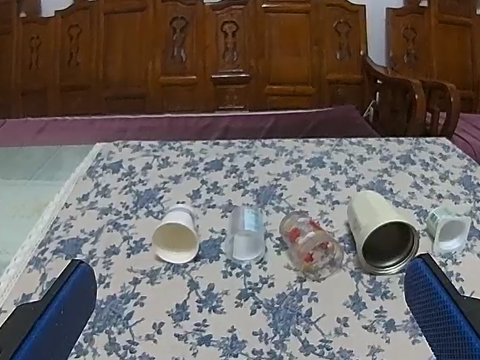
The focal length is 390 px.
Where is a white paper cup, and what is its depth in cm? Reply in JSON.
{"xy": [177, 236], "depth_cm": 54.8}
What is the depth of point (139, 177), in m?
0.810
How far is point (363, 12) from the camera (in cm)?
157.8
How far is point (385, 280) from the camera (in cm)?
51.3
